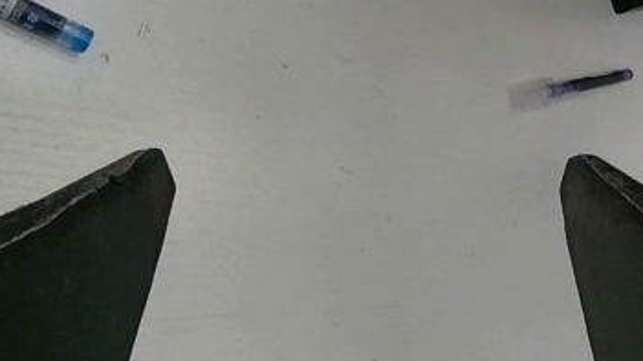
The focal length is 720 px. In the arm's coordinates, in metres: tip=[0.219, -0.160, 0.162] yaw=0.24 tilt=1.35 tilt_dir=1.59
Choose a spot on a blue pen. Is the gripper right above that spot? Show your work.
Blue pen: at (66, 33)
Where the gripper would land: (79, 245)
Offset right in the image ≈ -0.020 m
Offset up in the image ≈ 0.072 m
Image right, in the arm's axes = (cos(yaw), sin(yaw)) = (cos(0.24), sin(0.24)) = (0.971, 0.238)
Image up, in the arm's axes = (-sin(yaw), cos(yaw)) = (-0.238, 0.971)
Move = offset right * image right + offset up * image up = -0.020 * (0.971, 0.238) + 0.072 * (-0.238, 0.971) = (-0.037, 0.065) m
Goal = tip + move = (0.219, -0.160) + (-0.037, 0.065) = (0.182, -0.095) m
Distance to move = sqrt((-0.037)^2 + 0.065^2) = 0.075 m
Lined up (within 0.02 m)? 0.075 >= 0.02, so no
